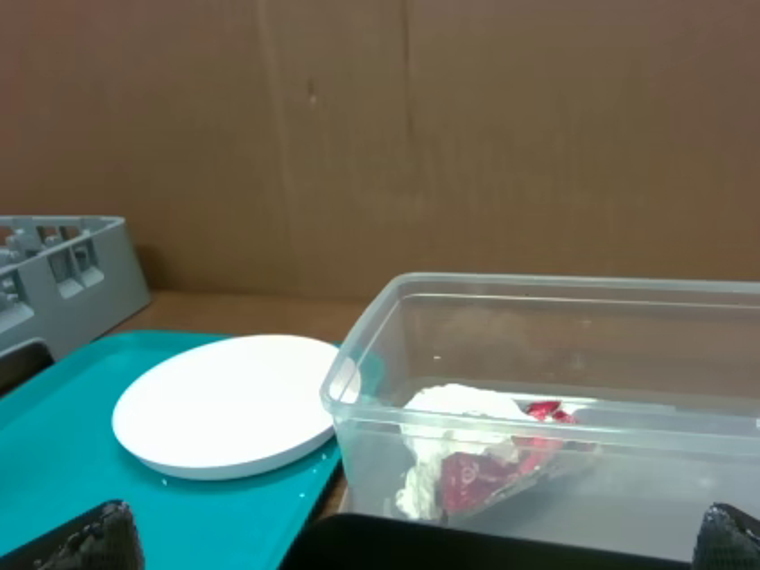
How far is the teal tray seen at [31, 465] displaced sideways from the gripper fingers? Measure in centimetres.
27.8 centimetres left

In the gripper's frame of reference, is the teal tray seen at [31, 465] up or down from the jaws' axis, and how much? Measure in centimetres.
19.7 centimetres down

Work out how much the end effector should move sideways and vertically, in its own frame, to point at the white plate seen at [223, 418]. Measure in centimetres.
14.9 centimetres left, 18.4 centimetres down

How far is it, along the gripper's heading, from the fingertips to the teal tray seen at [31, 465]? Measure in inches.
approx. 10.3 inches

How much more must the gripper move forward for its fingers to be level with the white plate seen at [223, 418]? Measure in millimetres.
approx. 303 millimetres

